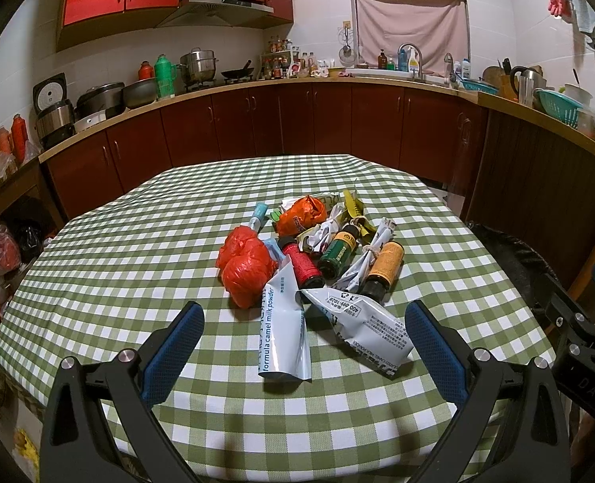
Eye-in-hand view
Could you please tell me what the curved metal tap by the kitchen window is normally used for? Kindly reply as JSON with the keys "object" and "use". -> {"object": "tap", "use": "running water into the sink"}
Can you tell how far the red bottle seen at (300, 262) is from the camera? (in metres) Digits only. -> 0.222
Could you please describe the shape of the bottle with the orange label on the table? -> It is roughly cylindrical.
From this vantage point, how far off is point (427, 192)? (in metres) Digits only. -> 0.356
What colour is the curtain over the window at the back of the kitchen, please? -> Dusty pink
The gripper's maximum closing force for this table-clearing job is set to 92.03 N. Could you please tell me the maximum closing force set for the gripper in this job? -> 92.03 N
